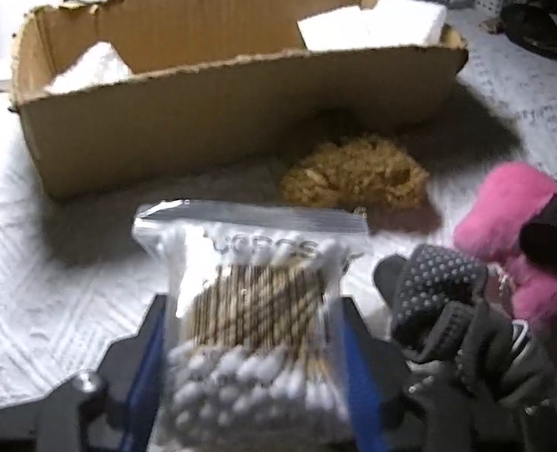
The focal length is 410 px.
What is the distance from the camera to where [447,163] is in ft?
0.791

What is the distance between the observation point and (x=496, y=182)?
0.154 meters

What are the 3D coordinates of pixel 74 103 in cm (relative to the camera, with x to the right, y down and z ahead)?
(-8.3, -5.0, 14.4)

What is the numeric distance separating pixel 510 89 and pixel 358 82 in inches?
8.97

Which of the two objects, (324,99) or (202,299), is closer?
(202,299)

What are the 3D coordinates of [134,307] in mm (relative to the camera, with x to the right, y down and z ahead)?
(-60, 35, 158)

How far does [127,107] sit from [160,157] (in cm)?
4.0

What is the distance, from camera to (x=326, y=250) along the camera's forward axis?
133 mm

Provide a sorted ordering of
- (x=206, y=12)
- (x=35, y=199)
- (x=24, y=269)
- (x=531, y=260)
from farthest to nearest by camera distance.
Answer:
(x=206, y=12) → (x=35, y=199) → (x=24, y=269) → (x=531, y=260)

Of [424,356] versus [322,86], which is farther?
[322,86]

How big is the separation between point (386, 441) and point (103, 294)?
13.2 centimetres

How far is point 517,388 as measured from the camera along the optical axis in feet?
0.385

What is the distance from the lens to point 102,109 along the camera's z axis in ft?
0.500

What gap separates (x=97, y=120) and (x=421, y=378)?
0.155m

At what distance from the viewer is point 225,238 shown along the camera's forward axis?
12.5 centimetres

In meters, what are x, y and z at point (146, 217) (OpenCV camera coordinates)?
(-0.047, -0.003, 0.140)

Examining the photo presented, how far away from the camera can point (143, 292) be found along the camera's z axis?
16.3 centimetres

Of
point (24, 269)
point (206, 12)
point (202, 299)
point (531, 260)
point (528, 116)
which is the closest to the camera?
point (202, 299)

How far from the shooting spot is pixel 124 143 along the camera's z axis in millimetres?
175

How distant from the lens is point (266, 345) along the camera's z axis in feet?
0.337

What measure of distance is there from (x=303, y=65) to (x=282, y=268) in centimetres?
10.3

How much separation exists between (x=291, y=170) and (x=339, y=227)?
0.180 feet

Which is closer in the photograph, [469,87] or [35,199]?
[35,199]
